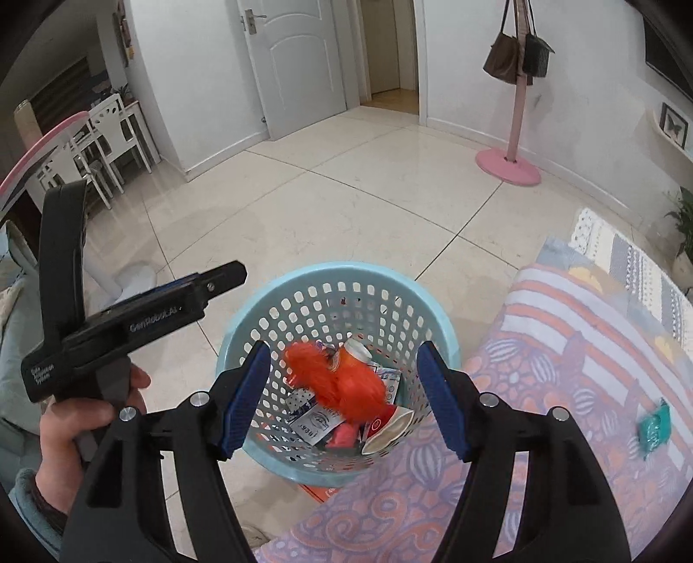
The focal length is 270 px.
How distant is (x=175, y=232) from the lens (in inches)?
42.61

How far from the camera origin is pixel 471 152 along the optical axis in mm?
1247

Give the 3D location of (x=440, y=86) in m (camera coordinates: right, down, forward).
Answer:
(0.586, -1.214, 1.256)

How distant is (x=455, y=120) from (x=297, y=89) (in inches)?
43.97

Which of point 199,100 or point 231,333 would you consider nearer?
point 231,333

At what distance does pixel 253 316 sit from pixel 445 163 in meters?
1.221

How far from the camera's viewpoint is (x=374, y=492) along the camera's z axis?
137 mm

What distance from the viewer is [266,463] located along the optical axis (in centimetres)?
20.2

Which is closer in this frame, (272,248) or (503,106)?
(272,248)

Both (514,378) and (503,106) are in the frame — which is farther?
(503,106)

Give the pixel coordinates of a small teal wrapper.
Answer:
(654, 429)

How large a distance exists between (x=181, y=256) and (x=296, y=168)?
28.33 inches

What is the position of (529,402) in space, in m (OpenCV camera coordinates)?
(0.137, 0.089, 0.149)

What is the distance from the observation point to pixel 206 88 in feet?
3.834

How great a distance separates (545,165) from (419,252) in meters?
1.098

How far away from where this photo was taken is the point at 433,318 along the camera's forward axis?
28.8 centimetres

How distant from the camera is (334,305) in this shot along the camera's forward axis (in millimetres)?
397

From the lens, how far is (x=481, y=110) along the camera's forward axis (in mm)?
1178

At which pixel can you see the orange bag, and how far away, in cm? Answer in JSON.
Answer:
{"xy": [342, 386], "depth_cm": 30.7}
